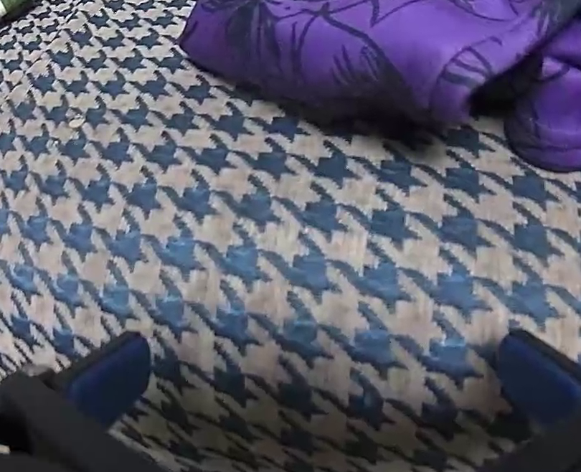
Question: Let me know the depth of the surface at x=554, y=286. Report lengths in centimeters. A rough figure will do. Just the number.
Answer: 16

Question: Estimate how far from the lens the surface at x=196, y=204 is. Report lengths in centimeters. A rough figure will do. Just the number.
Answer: 20

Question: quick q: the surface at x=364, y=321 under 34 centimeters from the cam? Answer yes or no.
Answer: Yes.

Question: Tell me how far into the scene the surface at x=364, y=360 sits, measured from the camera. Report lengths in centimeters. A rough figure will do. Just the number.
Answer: 17

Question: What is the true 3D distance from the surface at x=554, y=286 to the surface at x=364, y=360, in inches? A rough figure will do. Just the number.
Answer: 3

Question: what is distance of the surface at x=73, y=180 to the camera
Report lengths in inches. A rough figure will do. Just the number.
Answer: 9

